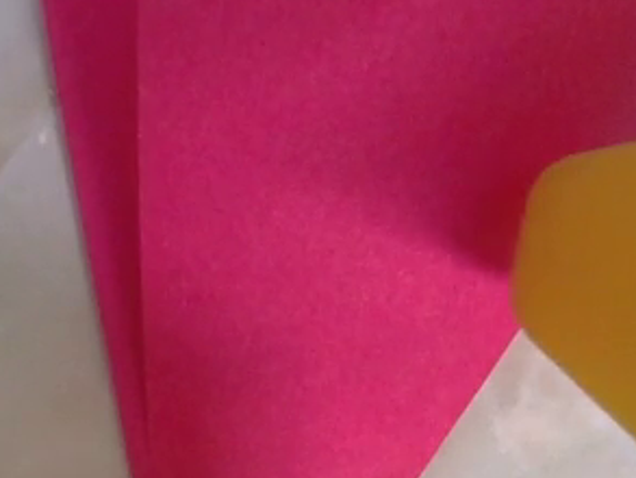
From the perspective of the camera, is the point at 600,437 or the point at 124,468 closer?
the point at 124,468

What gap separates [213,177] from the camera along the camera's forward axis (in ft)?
0.262

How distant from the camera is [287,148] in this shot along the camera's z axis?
0.083 metres

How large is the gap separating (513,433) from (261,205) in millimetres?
47

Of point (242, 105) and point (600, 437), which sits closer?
point (242, 105)

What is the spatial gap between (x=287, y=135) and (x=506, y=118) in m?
0.026

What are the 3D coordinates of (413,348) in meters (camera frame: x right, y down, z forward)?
(0.010, 0.012, 0.094)

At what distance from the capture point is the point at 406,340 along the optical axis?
3.66 inches

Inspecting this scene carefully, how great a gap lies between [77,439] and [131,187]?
2.6cm

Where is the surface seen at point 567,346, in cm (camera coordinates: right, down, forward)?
(2.1, 0.9, 7.6)

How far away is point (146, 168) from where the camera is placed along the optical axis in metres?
0.077

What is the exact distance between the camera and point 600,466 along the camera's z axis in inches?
4.55

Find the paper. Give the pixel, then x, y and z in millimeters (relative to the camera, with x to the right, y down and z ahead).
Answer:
[404,137], at (8, -10, 88)

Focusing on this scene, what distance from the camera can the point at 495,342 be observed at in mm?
100

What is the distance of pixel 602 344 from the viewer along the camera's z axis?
0.070 metres

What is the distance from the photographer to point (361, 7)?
3.30 inches

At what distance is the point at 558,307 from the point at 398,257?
0.061 feet
